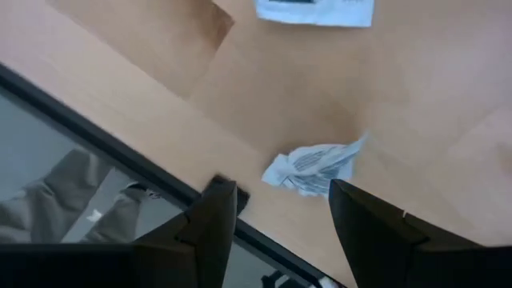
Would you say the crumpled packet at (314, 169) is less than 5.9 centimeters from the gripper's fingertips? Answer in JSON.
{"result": true}
